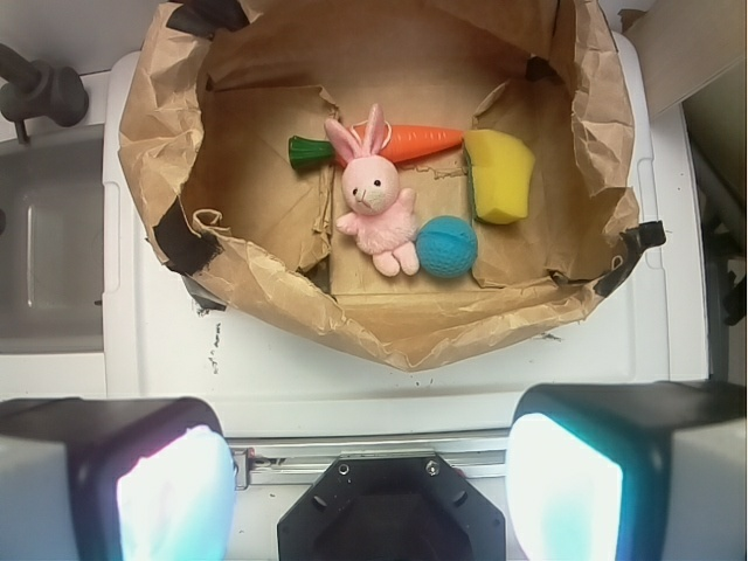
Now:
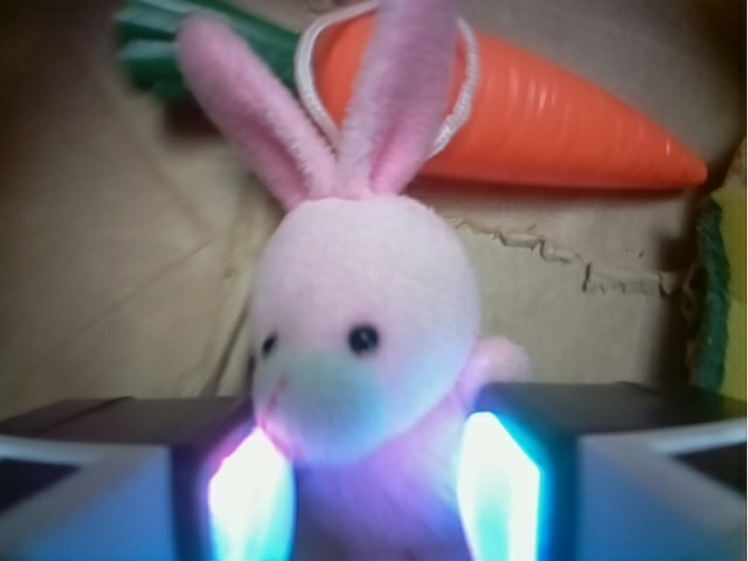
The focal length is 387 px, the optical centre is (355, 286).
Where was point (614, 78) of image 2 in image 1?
[434, 106]
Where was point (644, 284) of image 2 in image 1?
[457, 172]
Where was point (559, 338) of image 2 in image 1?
[429, 196]
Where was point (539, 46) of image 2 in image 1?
[404, 103]
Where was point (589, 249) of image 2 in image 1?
[434, 165]
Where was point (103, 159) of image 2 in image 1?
[278, 168]
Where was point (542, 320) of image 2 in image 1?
[422, 191]
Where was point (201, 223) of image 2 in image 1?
[310, 181]
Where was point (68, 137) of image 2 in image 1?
[266, 163]
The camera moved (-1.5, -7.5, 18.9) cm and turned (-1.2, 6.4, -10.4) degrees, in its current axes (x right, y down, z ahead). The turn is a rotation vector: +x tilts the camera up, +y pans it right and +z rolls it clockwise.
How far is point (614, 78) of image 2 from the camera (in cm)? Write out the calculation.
Same point in image 1: (434, 106)
Lens distortion: too large to triangulate
Depth ≈ 9.0 cm
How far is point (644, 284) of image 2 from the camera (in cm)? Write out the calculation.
Same point in image 1: (457, 172)
Lens distortion: too large to triangulate
Depth ≈ 9.2 cm
